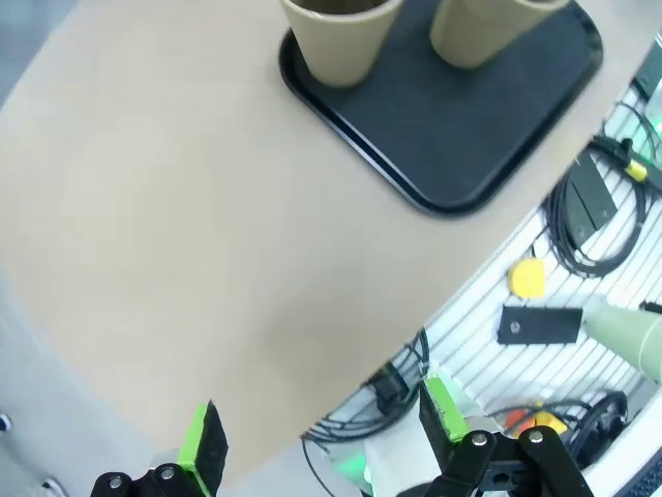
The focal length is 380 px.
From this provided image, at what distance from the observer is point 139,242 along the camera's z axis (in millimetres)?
362

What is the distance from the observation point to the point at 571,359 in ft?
1.716

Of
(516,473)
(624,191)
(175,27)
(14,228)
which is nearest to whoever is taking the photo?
(516,473)

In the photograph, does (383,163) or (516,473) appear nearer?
(516,473)

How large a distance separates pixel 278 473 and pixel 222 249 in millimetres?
437

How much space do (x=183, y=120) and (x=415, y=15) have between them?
259 millimetres

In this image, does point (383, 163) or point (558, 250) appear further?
point (558, 250)

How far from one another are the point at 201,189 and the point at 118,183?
10.0 cm

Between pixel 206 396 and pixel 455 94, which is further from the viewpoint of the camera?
pixel 206 396

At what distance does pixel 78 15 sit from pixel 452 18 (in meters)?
0.436

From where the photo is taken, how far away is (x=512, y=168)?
1.095ft

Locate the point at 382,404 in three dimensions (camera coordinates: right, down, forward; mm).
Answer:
(73, 213, 498)

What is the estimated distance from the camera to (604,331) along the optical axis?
0.450m

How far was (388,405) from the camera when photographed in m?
0.498

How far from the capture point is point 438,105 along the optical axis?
33.3 cm

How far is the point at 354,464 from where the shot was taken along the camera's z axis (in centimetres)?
52.3

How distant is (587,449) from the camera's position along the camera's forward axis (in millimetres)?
505

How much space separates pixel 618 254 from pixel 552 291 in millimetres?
150

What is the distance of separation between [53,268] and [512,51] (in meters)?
0.580

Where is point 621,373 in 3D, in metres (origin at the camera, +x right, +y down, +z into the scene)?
(0.551, 0.226, 0.530)

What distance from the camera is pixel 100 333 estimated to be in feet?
1.244

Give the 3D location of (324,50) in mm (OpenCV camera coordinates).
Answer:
(-4, -142, 236)

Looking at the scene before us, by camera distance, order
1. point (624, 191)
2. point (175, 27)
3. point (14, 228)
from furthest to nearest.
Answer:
point (624, 191), point (14, 228), point (175, 27)
